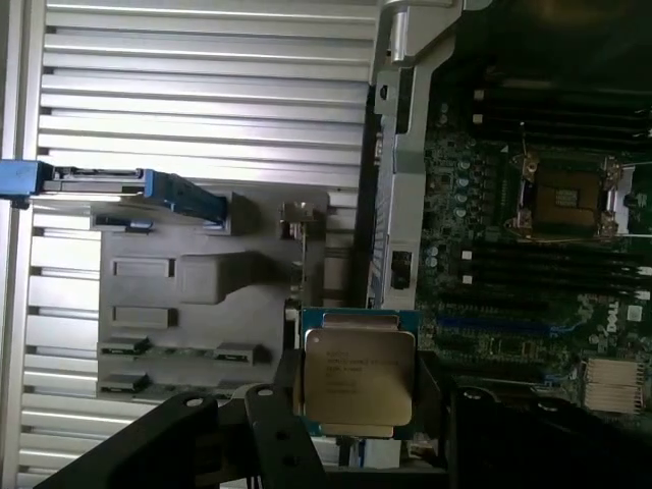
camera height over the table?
The camera is 37.8cm above the table.
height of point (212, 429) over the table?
Relative to the table, the height of point (212, 429) is 28.4cm.
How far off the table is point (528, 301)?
Point (528, 301) is 1.5cm above the table.
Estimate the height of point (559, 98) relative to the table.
Relative to the table, the height of point (559, 98) is 1.6cm.
